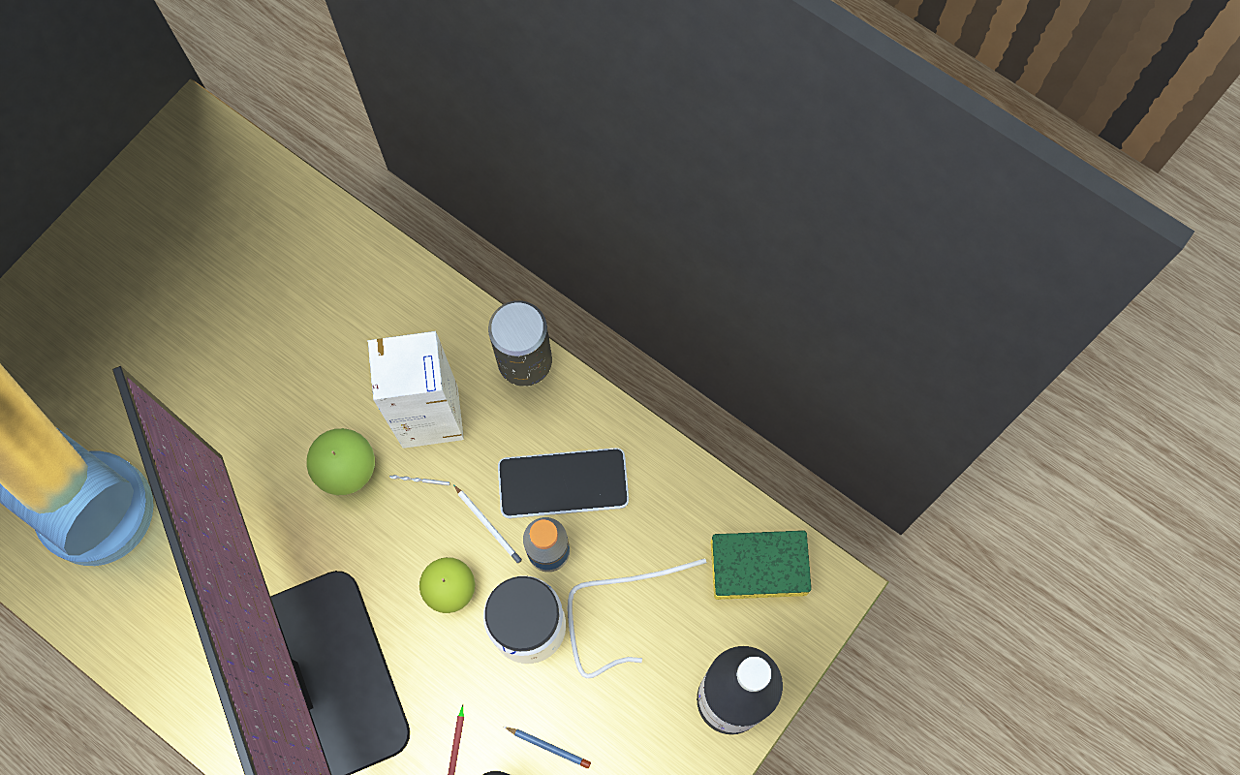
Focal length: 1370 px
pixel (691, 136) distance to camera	155 centimeters
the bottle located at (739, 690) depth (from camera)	129 centimeters
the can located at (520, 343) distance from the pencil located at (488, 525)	22 centimeters
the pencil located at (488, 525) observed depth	159 centimeters
